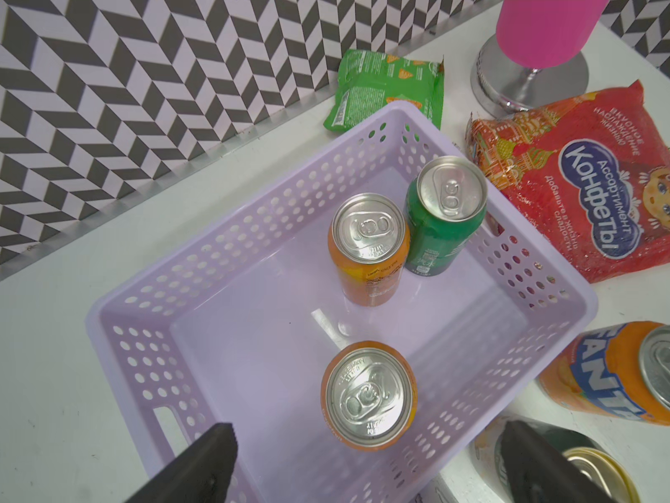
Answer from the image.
I'd like the distance from the camera to the lavender basket near (133, 361). Answer: 245 millimetres.
What's the camera's distance to the point at (438, 65)? Answer: 385 millimetres.
Estimate the camera's range to the point at (329, 115). Answer: 385 millimetres.
Find the distance between the point at (614, 328) and the camera. Answer: 197 millimetres.
From this vantage point, how far off is the point at (392, 327)? Answer: 296 millimetres.
The point at (45, 262) or the point at (367, 410), which one's closer? Answer: The point at (367, 410).
what depth is the point at (475, 414) at Answer: 201 millimetres.
